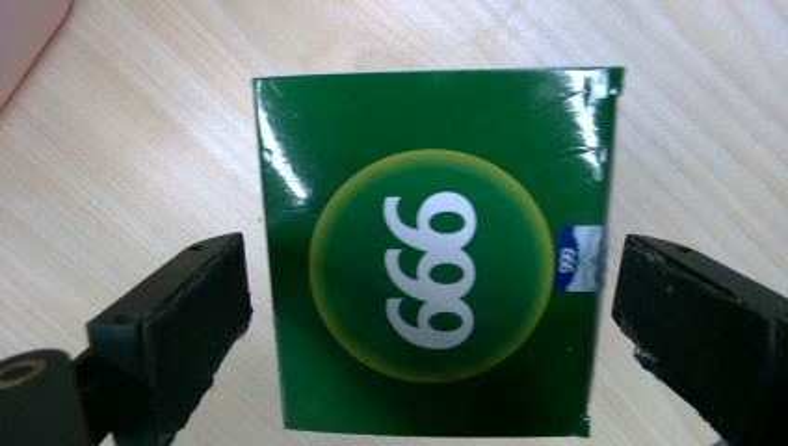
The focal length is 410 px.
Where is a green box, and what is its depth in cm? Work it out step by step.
Pixel: (435, 170)
Endpoints: (270, 252), (603, 252)
Apparent span = 603 - 270 = 333 px
True span: about 7.3 cm
Depth = focal length * true span / apparent span = 410 * 7.3 / 333 = 9.0 cm
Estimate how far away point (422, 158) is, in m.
0.084
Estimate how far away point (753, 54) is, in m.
0.146
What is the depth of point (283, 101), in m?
0.083
